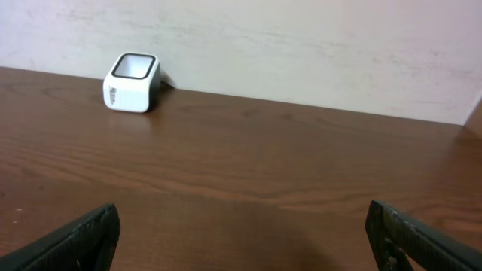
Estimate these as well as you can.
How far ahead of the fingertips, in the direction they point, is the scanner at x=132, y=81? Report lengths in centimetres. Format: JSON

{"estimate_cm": 38.0}

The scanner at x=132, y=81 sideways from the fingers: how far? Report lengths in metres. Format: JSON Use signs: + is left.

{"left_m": 0.201}

